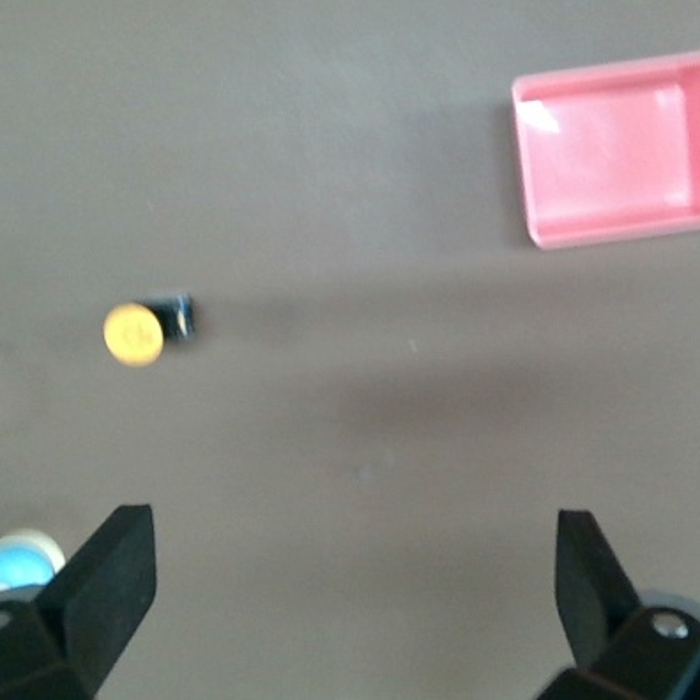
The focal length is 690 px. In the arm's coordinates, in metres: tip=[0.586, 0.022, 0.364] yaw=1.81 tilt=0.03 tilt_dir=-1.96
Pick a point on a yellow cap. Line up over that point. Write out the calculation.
Yellow cap: at (133, 333)
Where the gripper would land: (400, 308)
Offset right in the image ≈ -0.177 m
Offset up in the image ≈ -0.004 m
Image right, in the arm's axes = (cos(yaw), sin(yaw)) = (cos(1.81), sin(1.81)) = (-0.237, 0.972)
Image up, in the arm's axes = (-sin(yaw), cos(yaw)) = (-0.972, -0.237)
Move = offset right × image right + offset up × image up = -0.177 × (-0.237, 0.972) + (-0.004) × (-0.972, -0.237) = (0.046, -0.171) m
Goal = tip + move = (0.586, 0.022) + (0.046, -0.171) = (0.632, -0.149) m
Length of the move = √(0.046² + (-0.171)²) = 0.177 m
Lined up to begin with (within 0.02 m)? 0.177 ≥ 0.02, so no
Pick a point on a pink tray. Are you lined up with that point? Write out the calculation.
Pink tray: at (633, 152)
Where the gripper would land: (400, 308)
Offset right in the image ≈ 0.178 m
Offset up in the image ≈ 0.117 m
Image right, in the arm's axes = (cos(yaw), sin(yaw)) = (cos(1.81), sin(1.81)) = (-0.237, 0.972)
Image up, in the arm's axes = (-sin(yaw), cos(yaw)) = (-0.972, -0.237)
Move = offset right × image right + offset up × image up = 0.178 × (-0.237, 0.972) + 0.117 × (-0.972, -0.237) = (-0.156, 0.145) m
Goal = tip + move = (0.586, 0.022) + (-0.156, 0.145) = (0.430, 0.167) m
Length of the move = √((-0.156)² + 0.145²) = 0.213 m
Lined up (within 0.02 m)? 0.213 ≥ 0.02, so no
